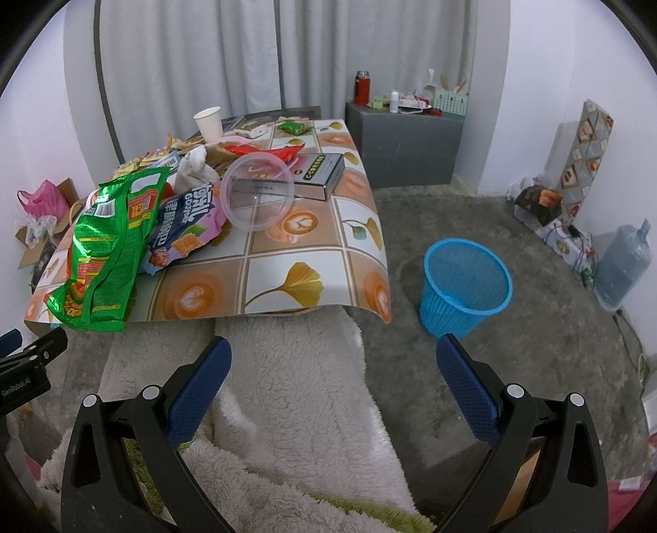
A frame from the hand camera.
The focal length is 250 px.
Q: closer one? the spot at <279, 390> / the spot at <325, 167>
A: Should be the spot at <279, 390>.
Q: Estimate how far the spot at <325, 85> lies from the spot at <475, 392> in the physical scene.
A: Roughly 52.8 inches.
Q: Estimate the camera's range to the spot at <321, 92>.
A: 40.1 inches from the camera.
